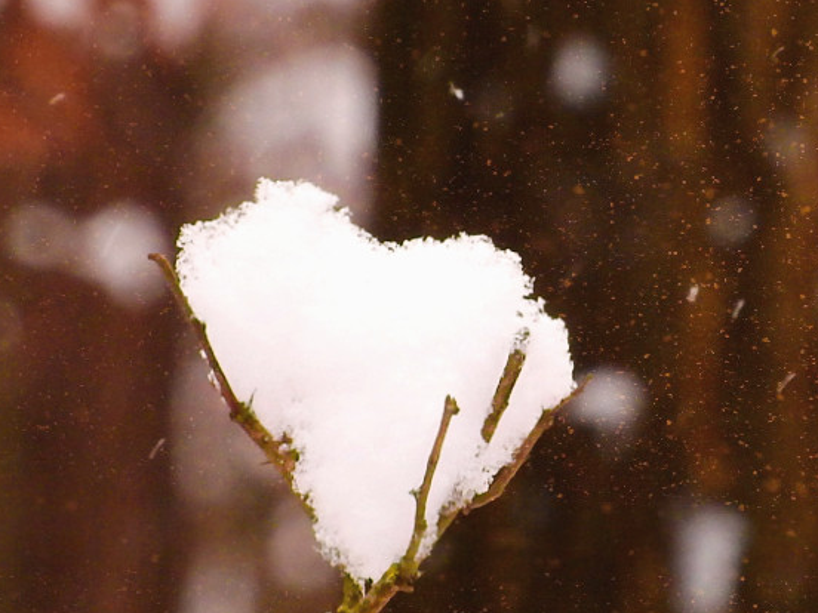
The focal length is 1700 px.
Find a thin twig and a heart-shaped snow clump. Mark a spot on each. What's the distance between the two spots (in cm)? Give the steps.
Thin twig: pixel (224, 382), depth ≈ 19.4 cm
Heart-shaped snow clump: pixel (372, 359), depth ≈ 21.1 cm
Difference in the image plane ≈ 1.5 cm
Depth difference = 21.1 - 19.4 = 1.7 cm
Distance = sqrt(difference in the image plane^2 + depth difference^2) = sqrt(1.5^2 + 1.7^2) = 2.3 cm
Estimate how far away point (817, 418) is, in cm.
29.2
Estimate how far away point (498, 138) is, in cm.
29.6
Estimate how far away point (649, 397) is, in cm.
29.3
